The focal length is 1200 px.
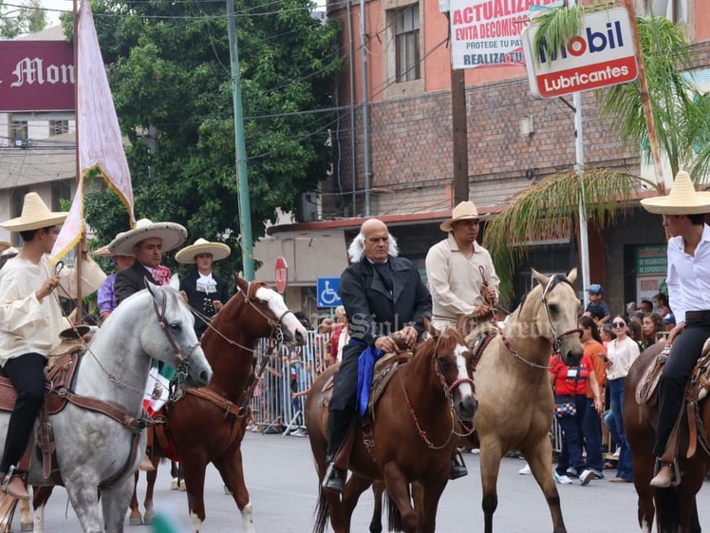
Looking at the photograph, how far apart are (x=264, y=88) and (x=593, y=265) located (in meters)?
10.4

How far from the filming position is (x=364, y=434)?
882 centimetres

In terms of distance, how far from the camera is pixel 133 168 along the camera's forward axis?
103 ft

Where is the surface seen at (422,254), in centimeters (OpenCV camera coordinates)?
(159, -29, 2828)

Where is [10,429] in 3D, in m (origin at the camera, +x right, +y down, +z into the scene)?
(-2.23, 1.06, 7.85)

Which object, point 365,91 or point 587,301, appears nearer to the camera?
point 587,301

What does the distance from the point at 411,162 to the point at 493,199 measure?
10.3ft

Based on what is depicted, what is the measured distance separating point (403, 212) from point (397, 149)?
1.58 metres

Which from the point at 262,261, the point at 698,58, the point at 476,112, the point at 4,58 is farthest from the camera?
the point at 262,261

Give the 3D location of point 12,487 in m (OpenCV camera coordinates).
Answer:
(-2.22, 1.44, 7.86)

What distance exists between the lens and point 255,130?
97.6 feet

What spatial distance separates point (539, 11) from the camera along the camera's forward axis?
1690 cm

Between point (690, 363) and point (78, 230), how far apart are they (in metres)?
4.64

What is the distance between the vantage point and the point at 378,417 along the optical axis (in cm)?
865

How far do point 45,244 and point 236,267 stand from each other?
22704 mm

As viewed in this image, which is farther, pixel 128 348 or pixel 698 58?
pixel 698 58

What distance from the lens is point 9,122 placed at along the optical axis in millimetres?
44152

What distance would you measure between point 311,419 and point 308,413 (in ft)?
0.34

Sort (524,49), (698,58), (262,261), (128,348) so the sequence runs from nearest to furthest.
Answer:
1. (128,348)
2. (524,49)
3. (698,58)
4. (262,261)

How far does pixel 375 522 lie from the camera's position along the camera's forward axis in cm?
962

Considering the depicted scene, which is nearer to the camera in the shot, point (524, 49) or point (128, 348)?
point (128, 348)

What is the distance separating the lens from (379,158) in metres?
29.9

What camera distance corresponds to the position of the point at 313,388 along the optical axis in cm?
1006
